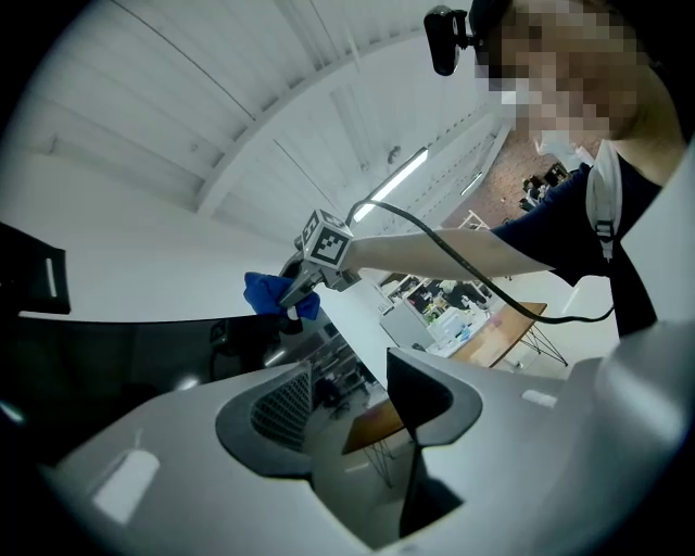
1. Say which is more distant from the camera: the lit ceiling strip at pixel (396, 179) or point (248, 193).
The lit ceiling strip at pixel (396, 179).
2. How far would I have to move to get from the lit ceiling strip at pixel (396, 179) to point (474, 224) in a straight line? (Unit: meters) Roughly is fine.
4.67 m.
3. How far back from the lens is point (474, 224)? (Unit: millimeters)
4582 mm.
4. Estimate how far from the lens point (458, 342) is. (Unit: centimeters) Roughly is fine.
156 cm.
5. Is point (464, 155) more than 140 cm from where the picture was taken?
Yes.
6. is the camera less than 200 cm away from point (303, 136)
Yes.
